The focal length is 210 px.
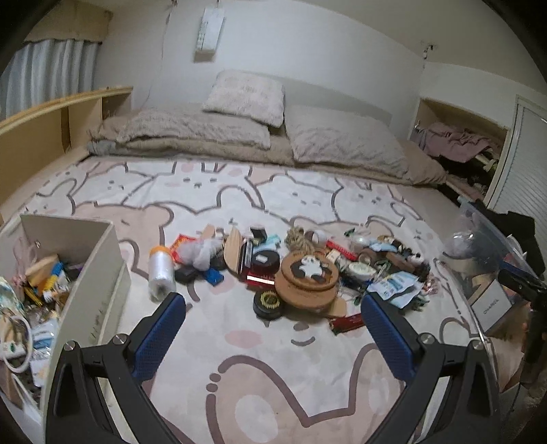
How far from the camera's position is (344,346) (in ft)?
0.86

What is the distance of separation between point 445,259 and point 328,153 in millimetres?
644

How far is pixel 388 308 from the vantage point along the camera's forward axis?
0.290 ft

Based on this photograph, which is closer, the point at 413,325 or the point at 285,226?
the point at 413,325

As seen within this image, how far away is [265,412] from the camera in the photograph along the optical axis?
177 millimetres

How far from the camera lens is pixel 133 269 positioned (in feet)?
1.03

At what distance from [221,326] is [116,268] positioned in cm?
17.5

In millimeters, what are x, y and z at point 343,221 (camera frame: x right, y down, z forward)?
(199, -35, 561)

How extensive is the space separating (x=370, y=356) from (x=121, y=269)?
1.293 ft

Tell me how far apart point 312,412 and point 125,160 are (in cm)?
92.5

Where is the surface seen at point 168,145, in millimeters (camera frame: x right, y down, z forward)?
(-406, -353, 706)

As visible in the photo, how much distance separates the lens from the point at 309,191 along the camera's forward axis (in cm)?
67.0

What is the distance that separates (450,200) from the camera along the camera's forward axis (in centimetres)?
94.1

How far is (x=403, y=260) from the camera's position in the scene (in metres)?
0.39

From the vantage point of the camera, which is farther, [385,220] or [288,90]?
[288,90]

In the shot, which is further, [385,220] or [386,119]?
[386,119]

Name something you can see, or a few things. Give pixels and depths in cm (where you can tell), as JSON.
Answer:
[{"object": "clear plastic bin", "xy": [493, 273]}, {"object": "white box", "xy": [99, 273], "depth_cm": 19.0}, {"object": "black round tin", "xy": [268, 304], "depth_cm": 29.5}, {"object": "bear lid", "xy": [306, 274], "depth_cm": 32.3}, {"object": "red packet", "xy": [346, 322], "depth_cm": 29.0}, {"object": "clear plastic roll", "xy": [159, 269]}]

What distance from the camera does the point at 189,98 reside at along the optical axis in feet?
3.18
